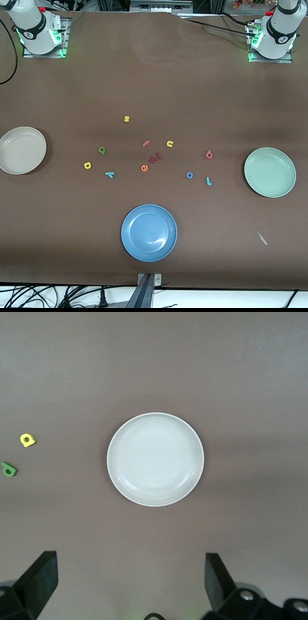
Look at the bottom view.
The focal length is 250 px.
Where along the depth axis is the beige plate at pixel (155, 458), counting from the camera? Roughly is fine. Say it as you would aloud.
fifty-three centimetres
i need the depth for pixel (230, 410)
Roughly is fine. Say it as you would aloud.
fifty-two centimetres
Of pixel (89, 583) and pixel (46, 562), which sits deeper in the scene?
pixel (89, 583)
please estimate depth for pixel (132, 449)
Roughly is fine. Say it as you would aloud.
fifty-three centimetres
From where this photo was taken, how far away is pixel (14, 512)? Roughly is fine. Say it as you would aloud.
fifty-six centimetres
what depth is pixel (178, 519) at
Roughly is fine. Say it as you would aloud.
fifty-eight centimetres
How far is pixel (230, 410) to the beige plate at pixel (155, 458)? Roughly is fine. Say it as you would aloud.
eighteen centimetres
